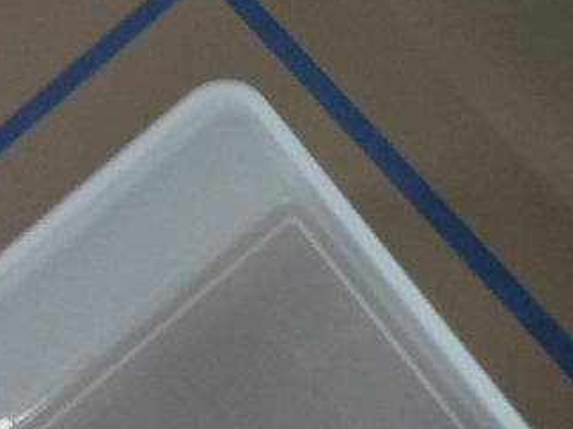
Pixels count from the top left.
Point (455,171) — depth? 30.9 centimetres.
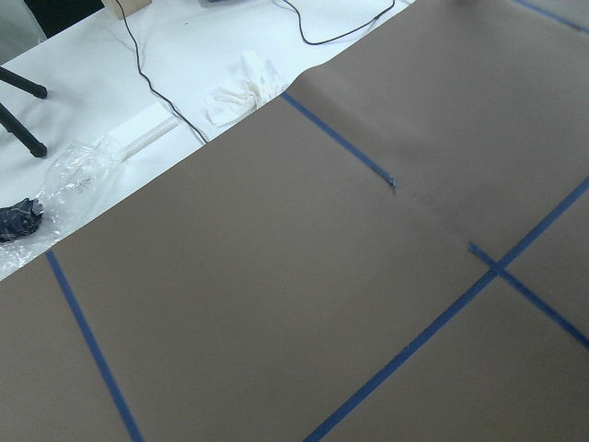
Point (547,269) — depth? 46.3 centimetres.
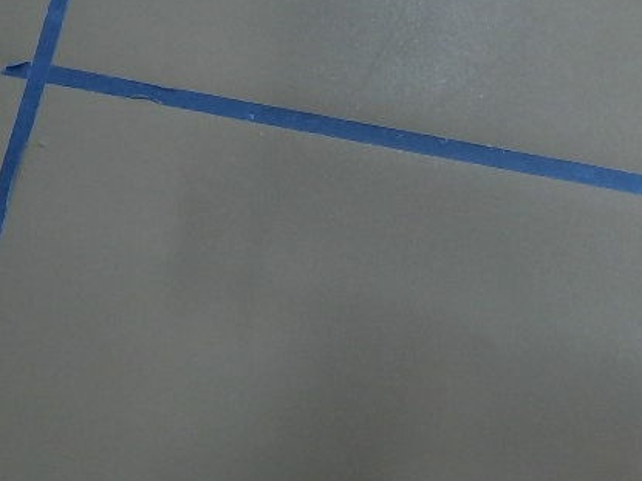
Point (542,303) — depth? 34.2 centimetres.
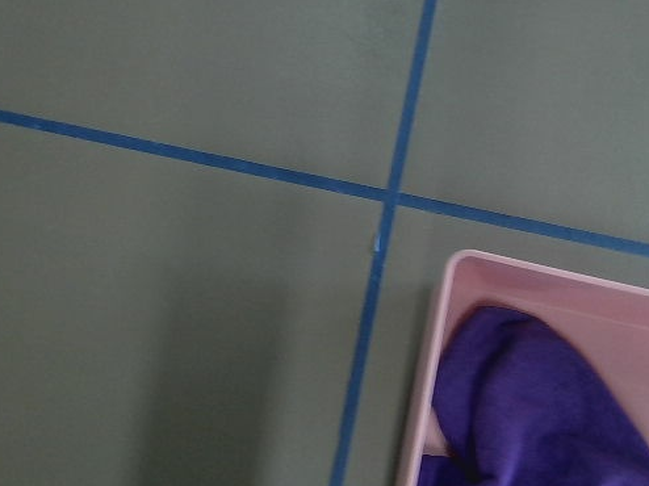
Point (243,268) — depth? 45.8 centimetres.
